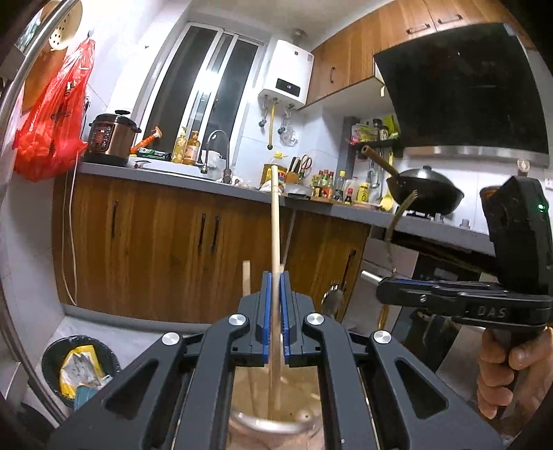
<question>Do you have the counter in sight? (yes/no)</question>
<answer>yes</answer>
